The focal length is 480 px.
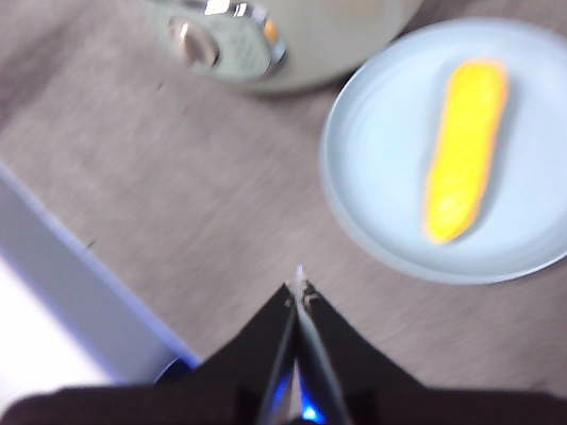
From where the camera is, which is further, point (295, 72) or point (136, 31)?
point (136, 31)

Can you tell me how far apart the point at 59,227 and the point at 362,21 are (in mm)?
304

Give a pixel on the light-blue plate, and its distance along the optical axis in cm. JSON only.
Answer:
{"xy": [374, 139], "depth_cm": 37.1}

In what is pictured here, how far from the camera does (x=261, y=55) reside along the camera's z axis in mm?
335

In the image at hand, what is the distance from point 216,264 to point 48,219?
0.17m

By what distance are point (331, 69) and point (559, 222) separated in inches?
7.65

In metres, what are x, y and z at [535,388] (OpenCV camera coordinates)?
(0.152, 0.106, 0.289)

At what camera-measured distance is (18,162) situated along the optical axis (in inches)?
18.20

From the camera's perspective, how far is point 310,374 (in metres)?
0.10

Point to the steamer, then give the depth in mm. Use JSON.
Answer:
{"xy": [279, 12], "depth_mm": 309}

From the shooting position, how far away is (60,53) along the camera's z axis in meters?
0.50

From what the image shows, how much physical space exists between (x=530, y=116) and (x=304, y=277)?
0.666 ft

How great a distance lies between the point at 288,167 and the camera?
38.8cm

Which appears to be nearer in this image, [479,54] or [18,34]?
[479,54]

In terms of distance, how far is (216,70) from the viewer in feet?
1.19

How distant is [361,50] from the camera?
364mm

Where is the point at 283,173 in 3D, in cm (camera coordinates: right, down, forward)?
(0.0, -3.2, 38.8)

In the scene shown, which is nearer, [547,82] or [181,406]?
[181,406]

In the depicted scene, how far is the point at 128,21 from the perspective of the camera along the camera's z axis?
1.630 feet

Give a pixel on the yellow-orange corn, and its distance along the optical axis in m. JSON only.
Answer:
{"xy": [465, 148], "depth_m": 0.318}
